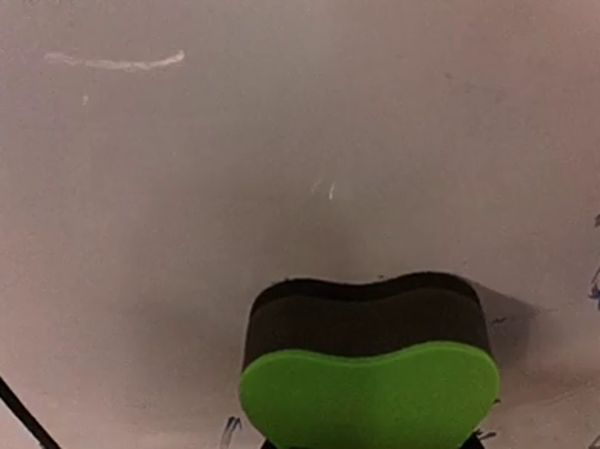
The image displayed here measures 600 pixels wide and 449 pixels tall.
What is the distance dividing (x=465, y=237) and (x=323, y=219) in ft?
0.072

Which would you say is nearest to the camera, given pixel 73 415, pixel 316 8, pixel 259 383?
pixel 316 8

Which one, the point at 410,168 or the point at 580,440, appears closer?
the point at 410,168

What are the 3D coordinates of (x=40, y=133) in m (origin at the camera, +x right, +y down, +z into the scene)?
(-0.036, -0.012, 0.067)

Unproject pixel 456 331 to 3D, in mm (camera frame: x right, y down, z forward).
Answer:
(22, 16, 72)

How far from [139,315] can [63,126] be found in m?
0.040

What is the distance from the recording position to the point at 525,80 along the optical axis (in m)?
0.059

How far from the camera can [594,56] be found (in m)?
0.056

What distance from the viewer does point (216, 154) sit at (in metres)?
0.069

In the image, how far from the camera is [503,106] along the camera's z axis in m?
0.062

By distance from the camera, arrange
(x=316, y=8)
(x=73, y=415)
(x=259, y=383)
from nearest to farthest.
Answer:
(x=316, y=8) < (x=259, y=383) < (x=73, y=415)

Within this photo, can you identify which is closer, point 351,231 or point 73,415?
point 351,231

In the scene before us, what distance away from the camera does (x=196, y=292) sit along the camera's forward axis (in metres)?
0.088

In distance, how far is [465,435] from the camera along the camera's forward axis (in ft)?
0.254

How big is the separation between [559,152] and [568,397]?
7.8cm

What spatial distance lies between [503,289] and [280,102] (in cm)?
5.1

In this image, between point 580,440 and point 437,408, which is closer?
point 437,408

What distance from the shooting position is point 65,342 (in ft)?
0.329

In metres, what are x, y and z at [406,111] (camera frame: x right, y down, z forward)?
(0.013, -0.014, 0.063)

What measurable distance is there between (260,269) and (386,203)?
0.023 metres

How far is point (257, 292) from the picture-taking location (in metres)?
0.087

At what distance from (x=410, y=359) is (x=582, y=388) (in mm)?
70

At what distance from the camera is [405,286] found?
8.3 cm
